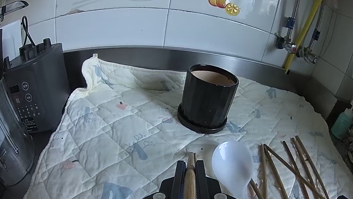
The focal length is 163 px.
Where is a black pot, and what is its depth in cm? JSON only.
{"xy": [207, 100], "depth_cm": 29.5}
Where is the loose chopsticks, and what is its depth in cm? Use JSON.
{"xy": [294, 168], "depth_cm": 28.9}
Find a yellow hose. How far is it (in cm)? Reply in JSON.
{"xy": [310, 16], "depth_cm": 35.0}
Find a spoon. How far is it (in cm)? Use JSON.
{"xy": [232, 166], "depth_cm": 26.9}
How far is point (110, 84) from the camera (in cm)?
39.7
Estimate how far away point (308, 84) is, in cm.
58.7
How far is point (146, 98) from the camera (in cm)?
39.0
